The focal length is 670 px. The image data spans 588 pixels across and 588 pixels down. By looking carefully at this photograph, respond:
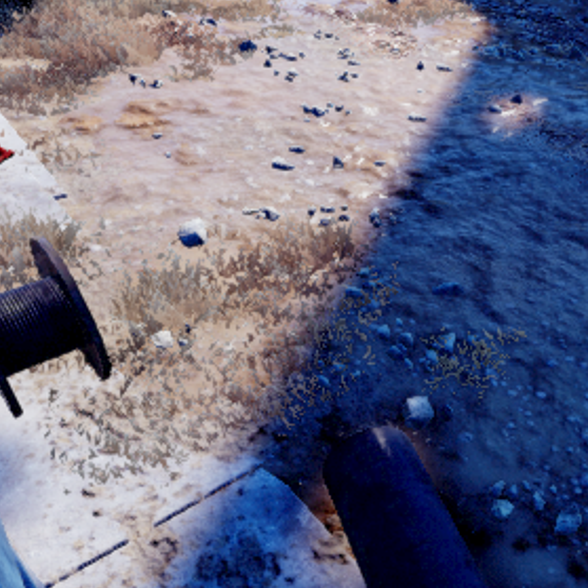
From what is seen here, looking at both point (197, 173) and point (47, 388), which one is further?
point (197, 173)

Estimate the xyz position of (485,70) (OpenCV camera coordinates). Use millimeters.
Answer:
(2421, -2731, 8432)

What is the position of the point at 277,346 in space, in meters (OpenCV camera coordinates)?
(-0.08, 0.36, 4.44)

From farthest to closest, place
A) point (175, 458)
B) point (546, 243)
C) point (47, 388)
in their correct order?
point (546, 243), point (47, 388), point (175, 458)

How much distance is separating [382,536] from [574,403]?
1.78 metres

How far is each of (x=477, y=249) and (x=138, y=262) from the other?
2.58m

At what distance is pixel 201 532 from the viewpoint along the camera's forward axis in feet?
11.2

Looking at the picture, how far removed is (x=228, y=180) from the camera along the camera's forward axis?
6.36 metres

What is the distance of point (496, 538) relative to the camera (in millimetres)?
3197

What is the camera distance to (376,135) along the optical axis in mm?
7029

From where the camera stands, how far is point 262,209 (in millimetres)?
5889

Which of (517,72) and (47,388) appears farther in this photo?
(517,72)

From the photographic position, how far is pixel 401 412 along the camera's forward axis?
3.89 metres

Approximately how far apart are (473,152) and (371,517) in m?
4.62

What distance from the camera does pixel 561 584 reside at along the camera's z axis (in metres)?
2.93

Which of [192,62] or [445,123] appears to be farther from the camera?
[192,62]

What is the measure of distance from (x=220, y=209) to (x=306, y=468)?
2.83 meters

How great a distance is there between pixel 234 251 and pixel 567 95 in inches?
179

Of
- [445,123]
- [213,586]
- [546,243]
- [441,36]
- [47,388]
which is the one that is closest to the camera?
[213,586]

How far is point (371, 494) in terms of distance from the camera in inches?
117

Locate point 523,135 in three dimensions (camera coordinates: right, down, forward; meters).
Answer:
(2.35, -1.58, 6.74)

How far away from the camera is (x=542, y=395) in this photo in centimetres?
398

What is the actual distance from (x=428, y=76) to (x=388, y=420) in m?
5.68
